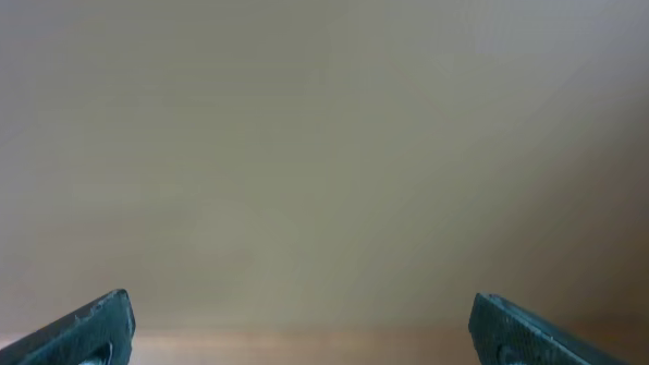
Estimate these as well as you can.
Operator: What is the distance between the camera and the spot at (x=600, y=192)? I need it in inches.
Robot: 15.6 in, roughly.
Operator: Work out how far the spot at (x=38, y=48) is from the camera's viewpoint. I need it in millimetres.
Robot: Maybe 267 mm.
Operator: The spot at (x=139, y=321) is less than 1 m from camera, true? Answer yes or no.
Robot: yes
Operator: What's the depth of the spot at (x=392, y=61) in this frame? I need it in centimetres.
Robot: Estimated at 29.1 cm.
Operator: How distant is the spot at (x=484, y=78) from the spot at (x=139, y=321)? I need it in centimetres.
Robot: Around 53.8 cm.
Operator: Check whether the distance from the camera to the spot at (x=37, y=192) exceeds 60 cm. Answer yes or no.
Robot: no
